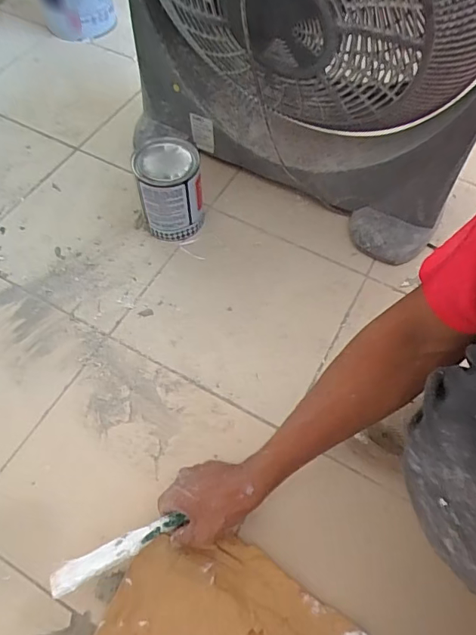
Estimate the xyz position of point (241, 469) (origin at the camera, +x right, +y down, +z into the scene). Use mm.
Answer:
(4, 168, 512)

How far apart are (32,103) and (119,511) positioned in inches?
34.97

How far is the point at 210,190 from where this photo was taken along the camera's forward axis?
858 millimetres

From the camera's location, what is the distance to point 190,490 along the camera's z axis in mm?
509

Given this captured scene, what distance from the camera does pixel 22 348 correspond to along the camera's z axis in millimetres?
696

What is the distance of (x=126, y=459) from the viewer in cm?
61.4

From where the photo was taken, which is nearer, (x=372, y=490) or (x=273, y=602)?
(x=273, y=602)

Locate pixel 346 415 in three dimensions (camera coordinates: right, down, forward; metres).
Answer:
(0.107, 0.096, 0.453)

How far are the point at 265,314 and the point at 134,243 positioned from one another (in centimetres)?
26.9

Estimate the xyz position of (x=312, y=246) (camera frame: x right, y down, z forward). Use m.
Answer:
(0.129, -0.123, 0.799)

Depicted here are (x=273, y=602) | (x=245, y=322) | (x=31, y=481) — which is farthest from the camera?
(x=245, y=322)

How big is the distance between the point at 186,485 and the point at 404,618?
11.21 inches

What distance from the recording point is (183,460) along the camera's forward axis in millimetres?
612

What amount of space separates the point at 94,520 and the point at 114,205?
0.539m

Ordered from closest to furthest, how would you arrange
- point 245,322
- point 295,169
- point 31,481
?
point 31,481, point 245,322, point 295,169

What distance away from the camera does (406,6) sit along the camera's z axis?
49.3 centimetres

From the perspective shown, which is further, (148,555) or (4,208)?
(4,208)

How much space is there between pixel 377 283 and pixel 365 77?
0.307 meters

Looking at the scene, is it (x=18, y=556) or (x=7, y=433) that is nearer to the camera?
(x=18, y=556)

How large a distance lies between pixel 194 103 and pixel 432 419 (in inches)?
31.63

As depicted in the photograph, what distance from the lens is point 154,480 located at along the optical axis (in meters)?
0.601

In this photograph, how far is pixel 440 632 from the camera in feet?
1.645

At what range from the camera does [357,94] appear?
0.636m
